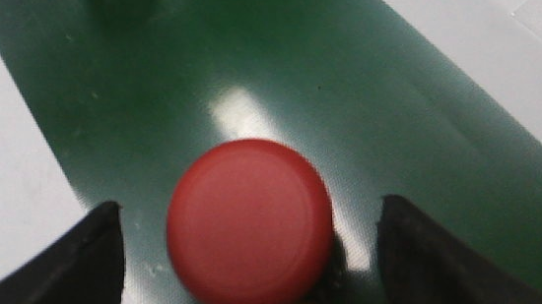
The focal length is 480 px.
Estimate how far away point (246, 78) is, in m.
0.200
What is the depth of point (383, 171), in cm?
17.6
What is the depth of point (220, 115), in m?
0.197
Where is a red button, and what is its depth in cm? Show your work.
Position in the image: (250, 225)
Opposite edges: (167, 228), (332, 228)
Apparent size = 332 − 167 = 165 px
Real size ≈ 4.1 cm
Depth = focal length × real size / apparent size = 480 × 4.1 / 165 = 11.9 cm
